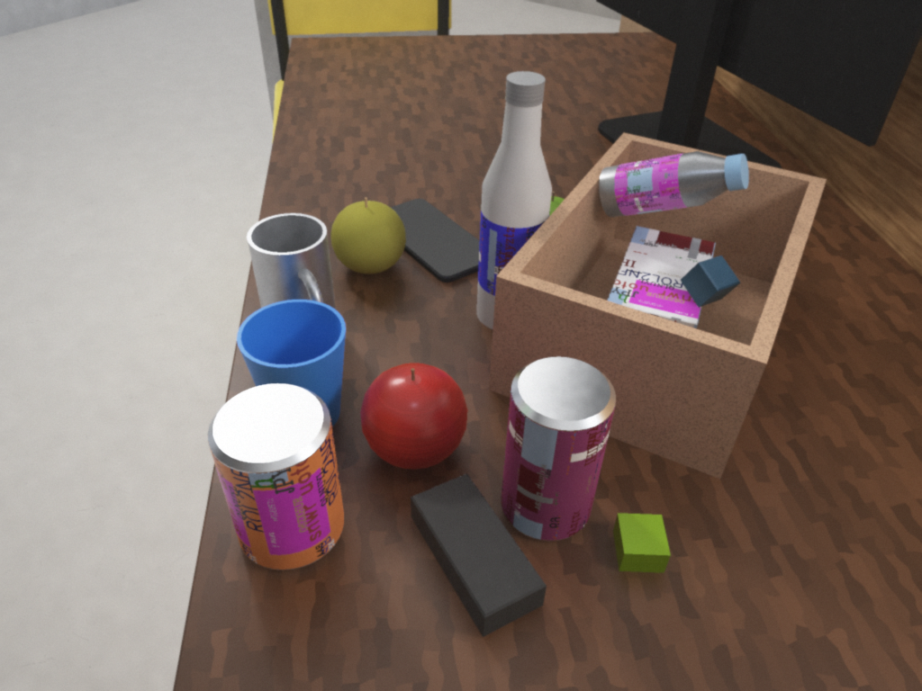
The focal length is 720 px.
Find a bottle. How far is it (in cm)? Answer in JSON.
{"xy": [670, 183], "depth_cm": 63.0}
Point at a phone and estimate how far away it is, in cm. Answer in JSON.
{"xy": [438, 241], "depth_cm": 78.7}
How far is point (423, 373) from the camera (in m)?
0.528
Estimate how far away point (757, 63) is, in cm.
83.1
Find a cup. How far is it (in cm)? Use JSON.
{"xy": [296, 343], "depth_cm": 58.7}
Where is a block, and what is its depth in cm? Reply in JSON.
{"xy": [641, 542], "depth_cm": 48.4}
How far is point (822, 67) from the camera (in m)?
0.751
